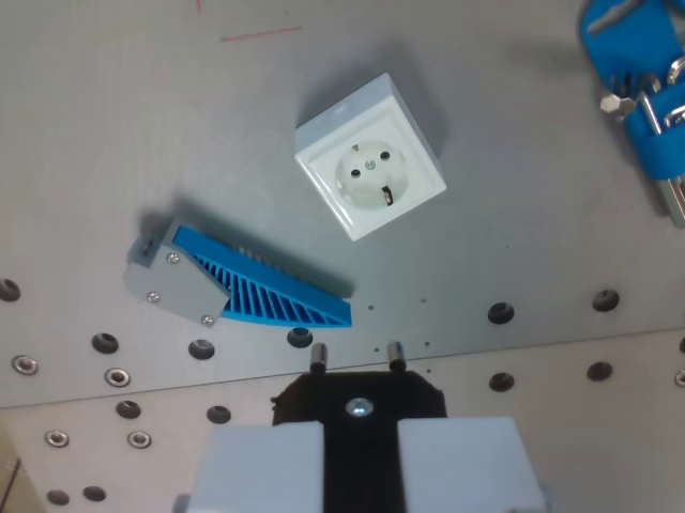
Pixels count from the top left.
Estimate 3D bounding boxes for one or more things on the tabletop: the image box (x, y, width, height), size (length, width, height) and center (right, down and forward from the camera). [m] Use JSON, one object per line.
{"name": "white power socket", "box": [295, 74, 150, 166], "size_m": [0.062, 0.061, 0.052], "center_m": [0.015, -0.058, 0.363]}
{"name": "blue finned gripper finger", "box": [173, 226, 179, 101], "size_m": [0.118, 0.034, 0.035], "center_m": [-0.053, 0.019, 0.411]}

